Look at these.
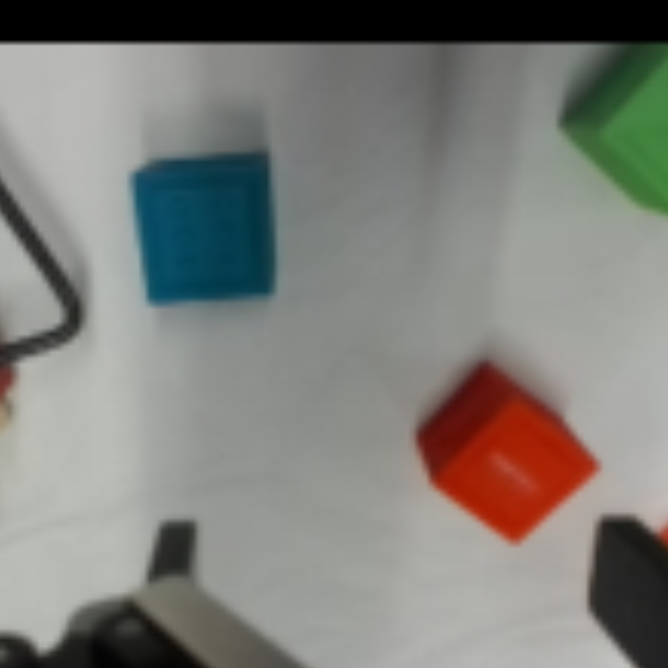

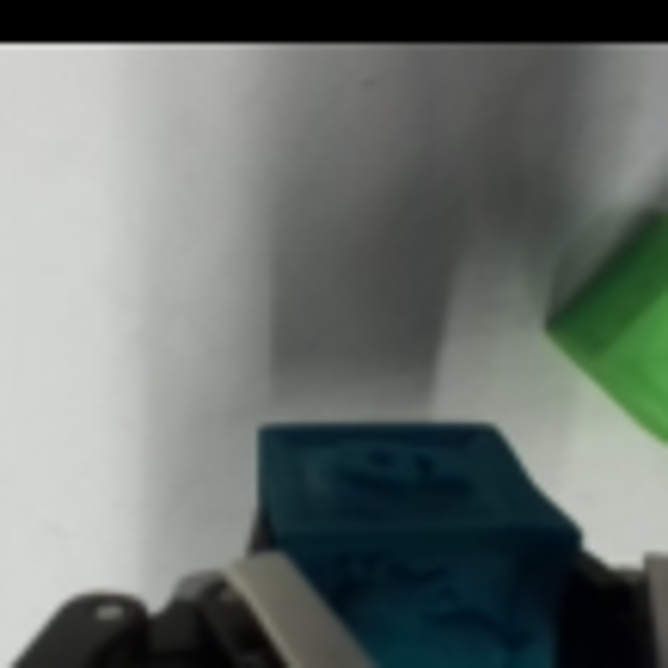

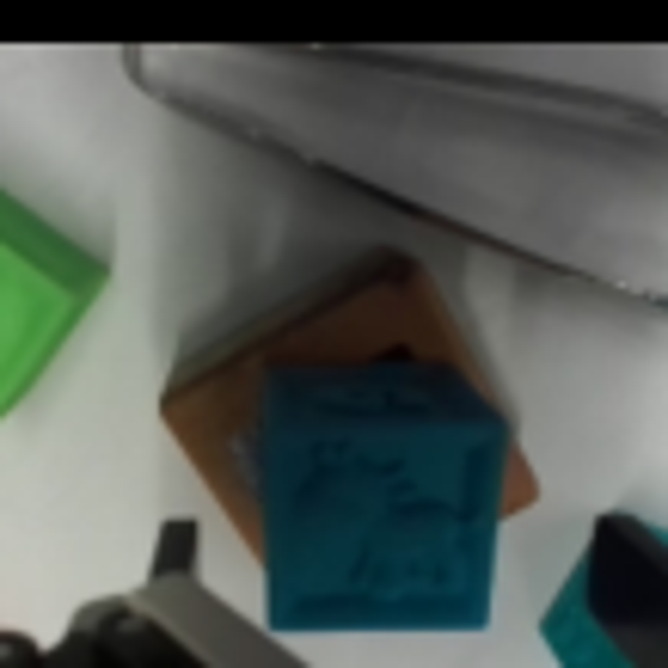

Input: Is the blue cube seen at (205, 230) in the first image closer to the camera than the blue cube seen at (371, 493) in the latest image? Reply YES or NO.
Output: NO
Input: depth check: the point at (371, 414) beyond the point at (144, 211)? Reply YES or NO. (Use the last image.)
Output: NO
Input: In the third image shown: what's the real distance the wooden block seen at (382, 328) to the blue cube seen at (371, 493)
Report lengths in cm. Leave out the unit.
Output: 5.6
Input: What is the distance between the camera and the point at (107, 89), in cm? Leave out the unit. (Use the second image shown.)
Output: 25.2
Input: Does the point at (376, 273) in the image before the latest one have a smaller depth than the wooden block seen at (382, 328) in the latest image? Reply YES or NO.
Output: NO
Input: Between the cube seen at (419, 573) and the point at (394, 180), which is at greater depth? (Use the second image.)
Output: point at (394, 180)
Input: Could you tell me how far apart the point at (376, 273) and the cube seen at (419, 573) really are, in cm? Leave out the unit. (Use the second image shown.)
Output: 15.1
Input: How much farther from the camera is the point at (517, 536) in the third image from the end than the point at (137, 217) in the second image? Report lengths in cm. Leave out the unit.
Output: 9.9
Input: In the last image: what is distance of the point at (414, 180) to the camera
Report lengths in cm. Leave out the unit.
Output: 24.2
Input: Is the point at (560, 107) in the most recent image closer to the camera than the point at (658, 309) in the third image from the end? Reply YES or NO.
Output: YES
